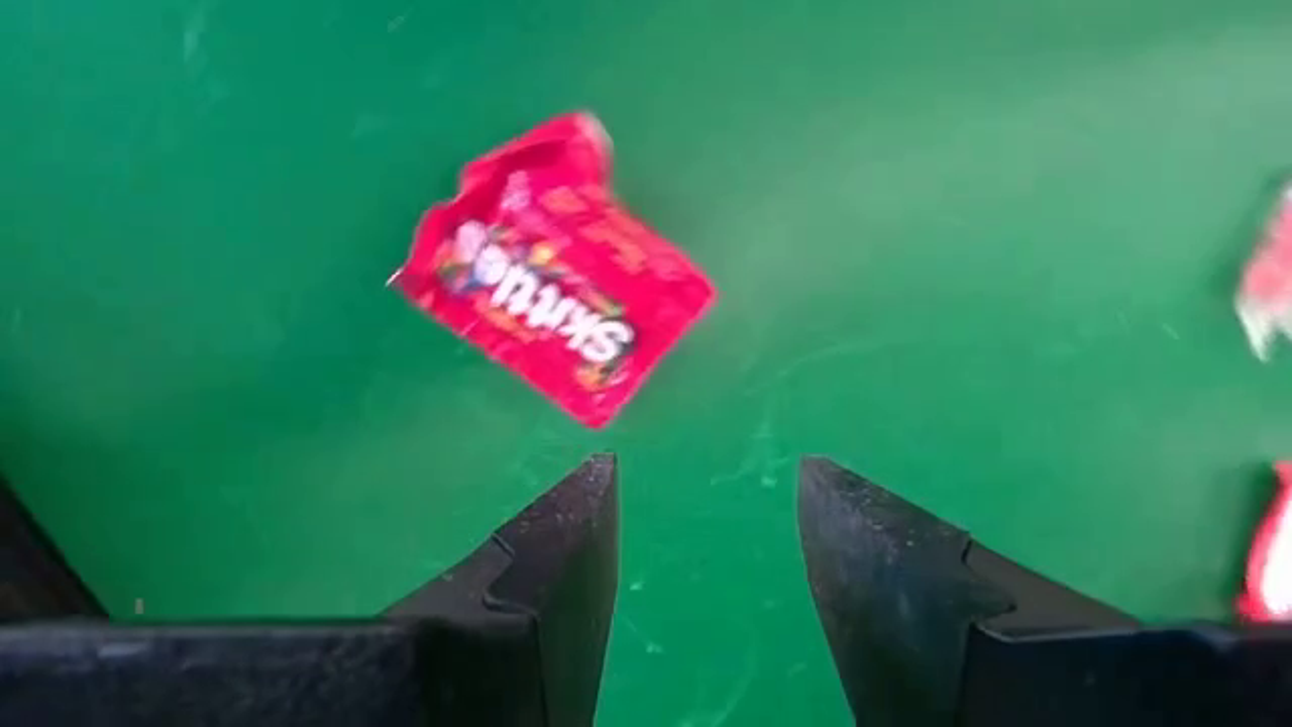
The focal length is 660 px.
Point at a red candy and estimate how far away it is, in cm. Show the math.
Location: (550, 269)
Endpoints: (460, 173), (666, 351)
Apparent span = √((666 - 460)² + (351 - 173)²) = 272 px
Real span ≈ 7.8 cm
Distance = focal length × real span / apparent span = 660 × 7.8 / 272 = 18.9 cm
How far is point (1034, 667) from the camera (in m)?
0.05
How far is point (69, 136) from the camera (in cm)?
16.1
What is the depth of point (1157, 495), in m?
0.29
